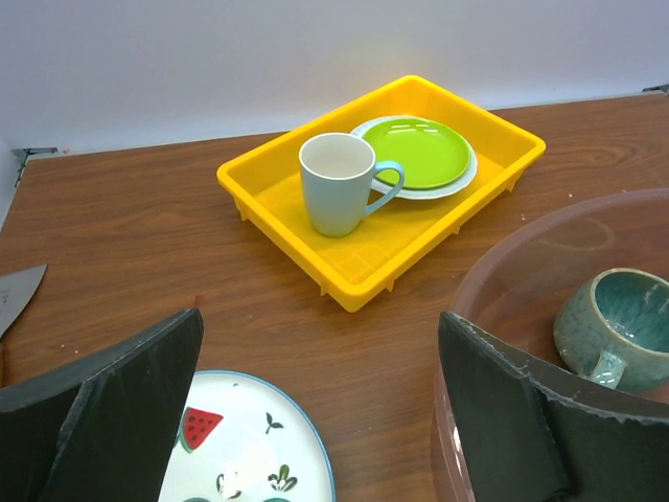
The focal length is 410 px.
Q: how much left or right till im lined up with the mug near (x=340, y=166)
A: 0.9 cm to the right.
Q: Estimate the camera's range to the mug near (x=340, y=166).
A: 47.3 cm.
